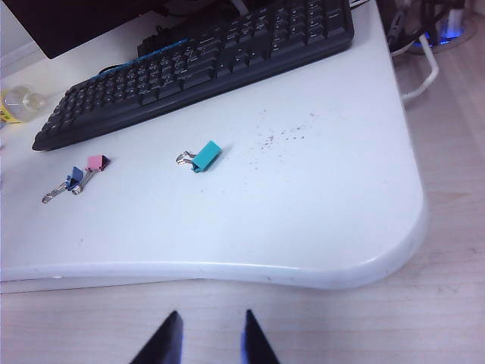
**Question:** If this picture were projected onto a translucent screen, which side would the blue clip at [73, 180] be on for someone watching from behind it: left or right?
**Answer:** right

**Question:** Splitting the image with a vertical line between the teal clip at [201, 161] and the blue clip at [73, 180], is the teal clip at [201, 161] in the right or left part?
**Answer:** right

